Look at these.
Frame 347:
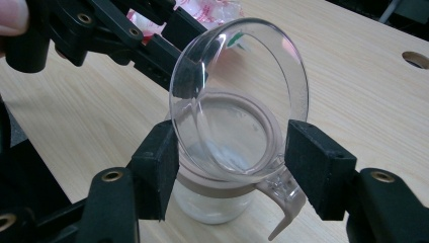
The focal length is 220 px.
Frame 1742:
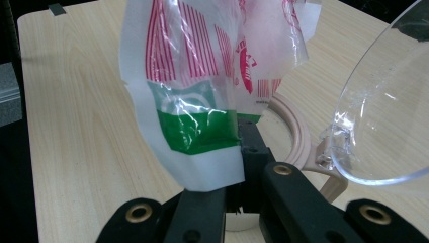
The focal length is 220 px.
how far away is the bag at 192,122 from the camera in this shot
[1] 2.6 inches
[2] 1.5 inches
[1] 2.6 inches
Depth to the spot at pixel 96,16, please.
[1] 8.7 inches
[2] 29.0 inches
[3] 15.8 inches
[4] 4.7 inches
[3] 15.8 inches
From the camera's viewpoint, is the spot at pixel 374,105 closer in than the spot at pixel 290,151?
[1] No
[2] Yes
[2] Yes
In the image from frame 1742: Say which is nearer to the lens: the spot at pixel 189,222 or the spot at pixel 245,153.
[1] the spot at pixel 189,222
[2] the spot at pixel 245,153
[1] the spot at pixel 189,222
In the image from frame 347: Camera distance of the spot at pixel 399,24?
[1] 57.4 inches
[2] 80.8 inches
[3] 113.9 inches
[1] 57.4 inches
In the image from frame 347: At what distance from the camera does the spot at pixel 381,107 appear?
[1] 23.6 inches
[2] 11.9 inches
[2] 11.9 inches
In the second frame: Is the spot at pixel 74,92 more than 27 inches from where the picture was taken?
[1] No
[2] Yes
[1] No
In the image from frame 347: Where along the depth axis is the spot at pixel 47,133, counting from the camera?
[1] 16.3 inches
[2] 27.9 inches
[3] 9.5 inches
[3] 9.5 inches
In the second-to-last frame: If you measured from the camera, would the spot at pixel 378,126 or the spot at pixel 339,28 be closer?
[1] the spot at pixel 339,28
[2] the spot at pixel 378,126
[2] the spot at pixel 378,126
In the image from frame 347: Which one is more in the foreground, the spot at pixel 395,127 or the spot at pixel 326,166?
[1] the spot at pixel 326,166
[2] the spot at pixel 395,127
[1] the spot at pixel 326,166
